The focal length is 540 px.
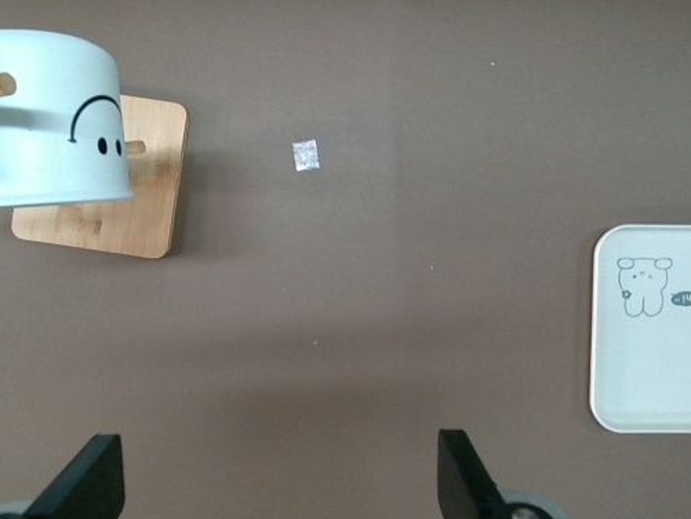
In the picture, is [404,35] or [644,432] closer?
[404,35]

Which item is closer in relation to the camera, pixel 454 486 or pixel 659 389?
pixel 454 486

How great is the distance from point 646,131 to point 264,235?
41.6cm

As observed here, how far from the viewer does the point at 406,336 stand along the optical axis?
1.862 feet

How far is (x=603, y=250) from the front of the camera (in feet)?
1.879

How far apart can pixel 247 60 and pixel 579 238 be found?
39.4 centimetres

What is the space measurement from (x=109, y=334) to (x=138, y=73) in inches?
10.70

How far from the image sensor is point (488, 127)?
560 millimetres

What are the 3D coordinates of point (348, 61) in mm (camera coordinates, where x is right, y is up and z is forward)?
(2, 204, 545)

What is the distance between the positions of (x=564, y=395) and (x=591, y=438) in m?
0.055

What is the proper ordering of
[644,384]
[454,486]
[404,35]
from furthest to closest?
[644,384], [404,35], [454,486]

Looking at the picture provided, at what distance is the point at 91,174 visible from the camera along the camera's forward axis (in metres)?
0.276

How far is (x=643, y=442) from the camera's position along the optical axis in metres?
0.592

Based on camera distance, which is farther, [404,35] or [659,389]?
[659,389]

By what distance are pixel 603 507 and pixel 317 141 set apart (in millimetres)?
495

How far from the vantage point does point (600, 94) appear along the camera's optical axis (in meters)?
0.565

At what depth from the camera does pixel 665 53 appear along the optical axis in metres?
0.567

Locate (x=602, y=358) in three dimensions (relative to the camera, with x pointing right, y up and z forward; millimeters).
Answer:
(270, -104, 580)

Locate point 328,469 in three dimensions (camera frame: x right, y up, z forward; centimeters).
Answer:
(-1.8, -22.2, 57.1)

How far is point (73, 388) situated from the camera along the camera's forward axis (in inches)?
21.54

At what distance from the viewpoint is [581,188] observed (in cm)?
57.0

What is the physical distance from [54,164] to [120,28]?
1.103 feet

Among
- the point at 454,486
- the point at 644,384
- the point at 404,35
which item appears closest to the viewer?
the point at 454,486
